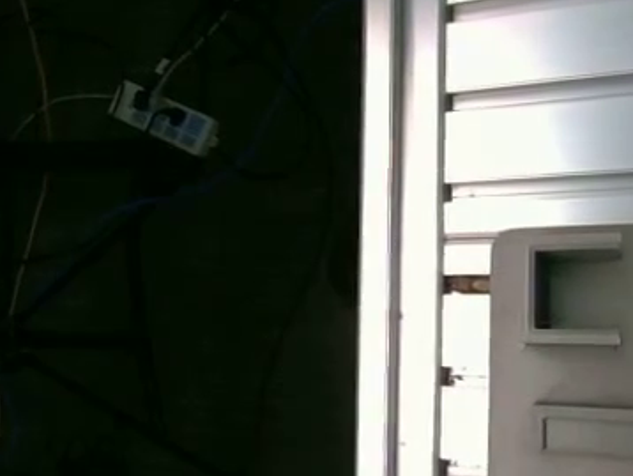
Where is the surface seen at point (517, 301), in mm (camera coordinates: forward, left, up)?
(248, -70, -23)

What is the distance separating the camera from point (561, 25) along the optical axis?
268mm

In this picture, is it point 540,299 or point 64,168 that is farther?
point 64,168

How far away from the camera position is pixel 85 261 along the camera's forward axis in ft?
4.118

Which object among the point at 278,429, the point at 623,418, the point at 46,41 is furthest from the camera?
the point at 46,41

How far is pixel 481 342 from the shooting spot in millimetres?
260

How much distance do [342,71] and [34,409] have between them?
817 mm

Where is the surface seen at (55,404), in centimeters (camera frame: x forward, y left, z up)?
(124.3, 48.1, -30.5)

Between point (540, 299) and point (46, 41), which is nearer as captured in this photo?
point (540, 299)

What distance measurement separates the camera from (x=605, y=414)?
228mm

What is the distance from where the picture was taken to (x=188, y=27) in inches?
49.21

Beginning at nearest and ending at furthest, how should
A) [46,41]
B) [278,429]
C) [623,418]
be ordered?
[623,418] < [278,429] < [46,41]

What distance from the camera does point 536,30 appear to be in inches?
10.65

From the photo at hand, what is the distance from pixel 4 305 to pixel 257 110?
61.4cm

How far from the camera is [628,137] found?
0.255 metres

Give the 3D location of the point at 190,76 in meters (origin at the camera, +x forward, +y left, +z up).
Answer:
(1.228, 0.217, 0.272)

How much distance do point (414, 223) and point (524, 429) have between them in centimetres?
8.4

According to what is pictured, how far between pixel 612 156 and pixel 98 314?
3.641 ft

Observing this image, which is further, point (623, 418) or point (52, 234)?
point (52, 234)

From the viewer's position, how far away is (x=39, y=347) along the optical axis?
49.98 inches

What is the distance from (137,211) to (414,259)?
102.7 cm

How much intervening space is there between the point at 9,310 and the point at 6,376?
0.413 feet

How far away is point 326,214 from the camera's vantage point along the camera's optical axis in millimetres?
1111
